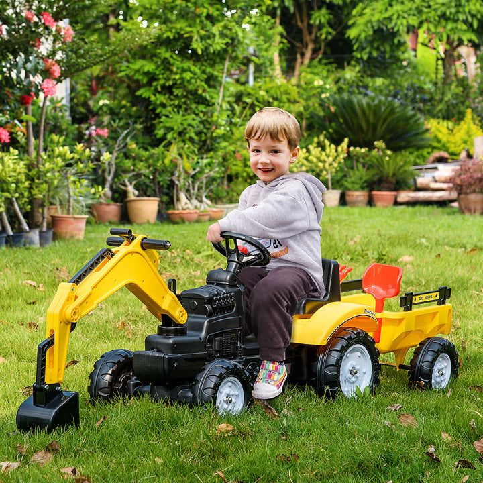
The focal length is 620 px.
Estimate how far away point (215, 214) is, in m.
10.711
